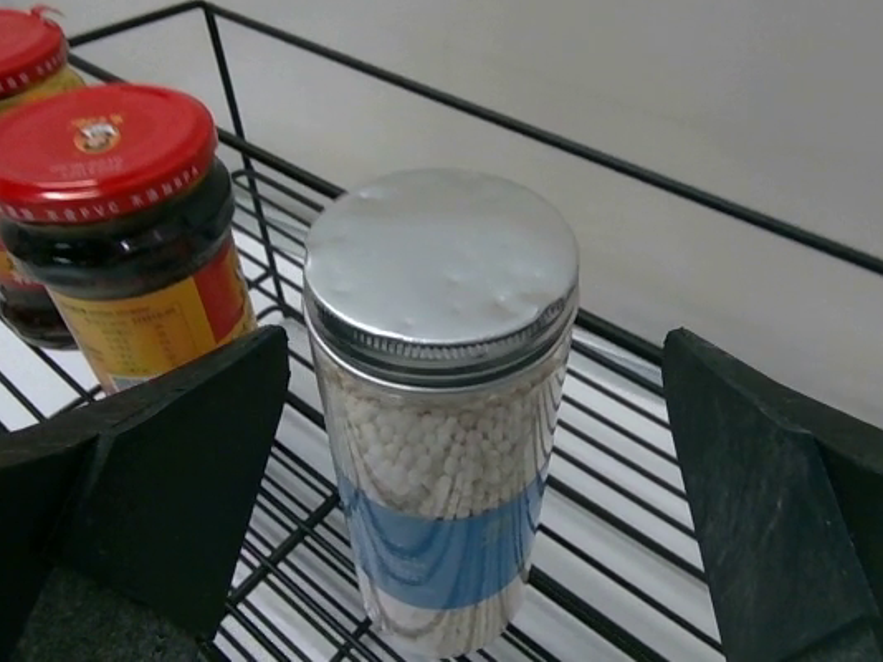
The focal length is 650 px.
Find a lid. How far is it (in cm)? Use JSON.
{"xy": [440, 280], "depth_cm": 12.8}
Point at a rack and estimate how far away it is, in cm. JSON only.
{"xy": [617, 578], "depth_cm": 35.6}
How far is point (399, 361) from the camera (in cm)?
12.1
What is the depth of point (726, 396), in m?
0.105
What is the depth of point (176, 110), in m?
0.199
